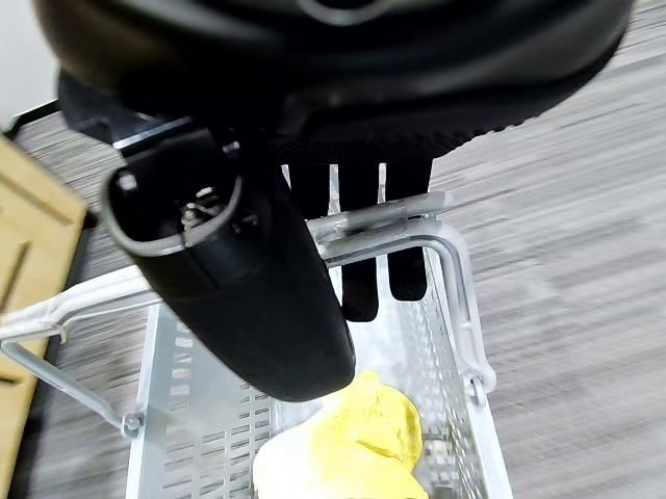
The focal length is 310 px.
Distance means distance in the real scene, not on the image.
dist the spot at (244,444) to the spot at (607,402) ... 55.6 centimetres
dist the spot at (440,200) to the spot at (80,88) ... 8.7 centimetres
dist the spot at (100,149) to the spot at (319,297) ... 161.6 centimetres
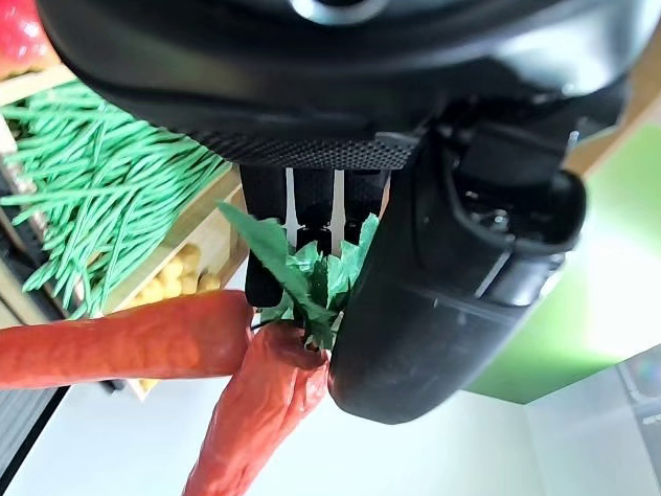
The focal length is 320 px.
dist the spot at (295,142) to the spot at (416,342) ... 4.6 centimetres
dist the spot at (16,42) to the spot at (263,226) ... 30.9 centimetres
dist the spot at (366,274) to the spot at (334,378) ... 3.6 centimetres
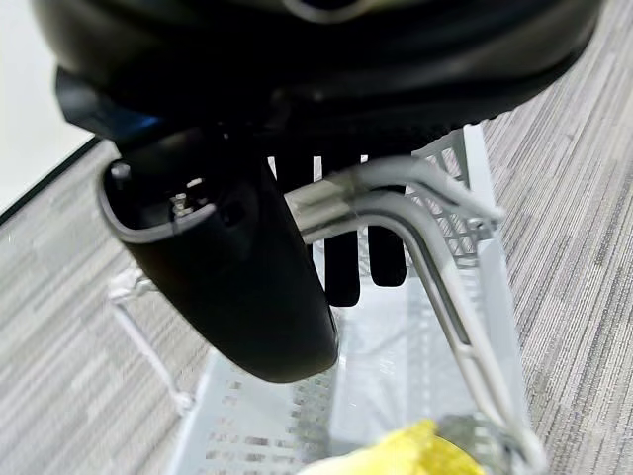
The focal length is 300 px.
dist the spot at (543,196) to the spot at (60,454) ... 128.4 centimetres
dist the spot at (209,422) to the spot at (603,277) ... 71.8 centimetres
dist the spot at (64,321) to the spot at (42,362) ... 12.9 centimetres
